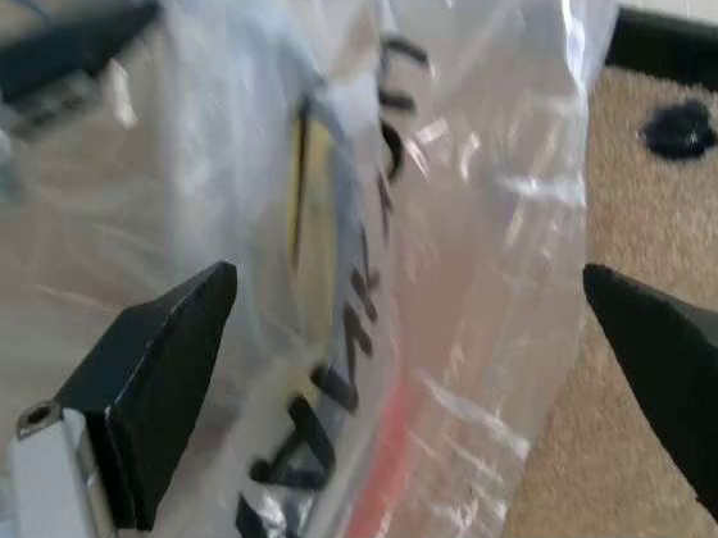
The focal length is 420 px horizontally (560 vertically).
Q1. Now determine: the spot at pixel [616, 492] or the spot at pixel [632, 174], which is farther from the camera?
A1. It would be the spot at pixel [632, 174].

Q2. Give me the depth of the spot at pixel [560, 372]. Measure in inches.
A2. The spot at pixel [560, 372] sits about 12.9 in away.

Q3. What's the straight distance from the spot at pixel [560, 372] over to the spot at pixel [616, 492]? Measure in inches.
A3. About 2.8 in.

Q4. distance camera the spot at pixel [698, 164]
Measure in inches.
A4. 13.9 in, roughly.

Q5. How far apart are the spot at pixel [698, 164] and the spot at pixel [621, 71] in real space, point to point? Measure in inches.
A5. Around 3.7 in, point to point.

